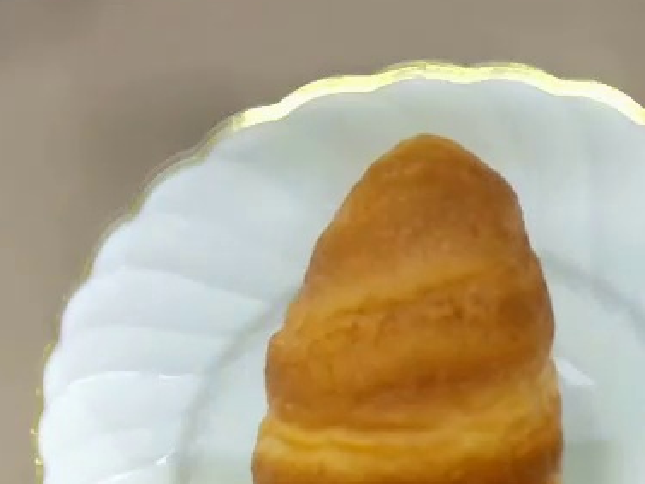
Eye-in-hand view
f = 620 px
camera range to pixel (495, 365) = 94 mm
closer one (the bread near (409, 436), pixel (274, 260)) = the bread near (409, 436)
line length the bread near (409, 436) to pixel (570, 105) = 77 mm
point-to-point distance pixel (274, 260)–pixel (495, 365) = 59 mm
